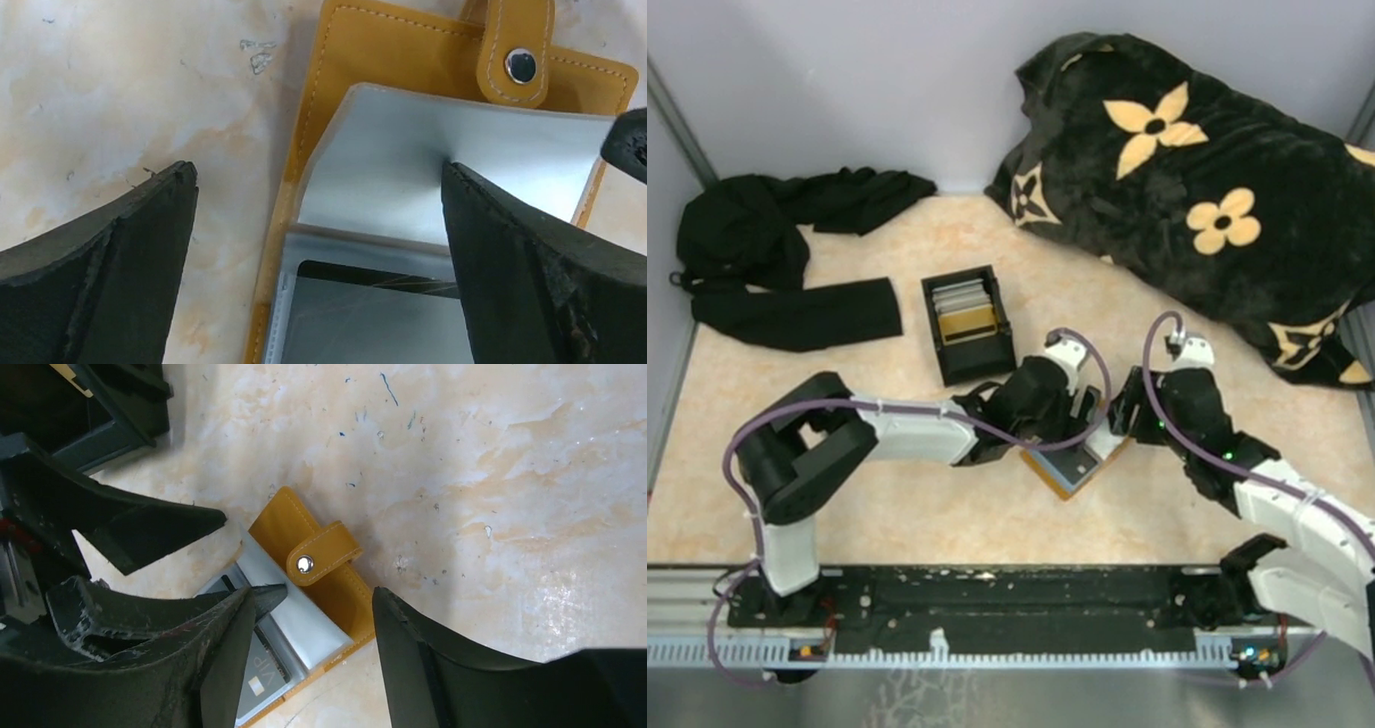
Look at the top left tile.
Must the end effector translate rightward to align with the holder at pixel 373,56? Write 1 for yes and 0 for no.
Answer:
1
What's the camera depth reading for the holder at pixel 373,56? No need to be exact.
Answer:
14 cm
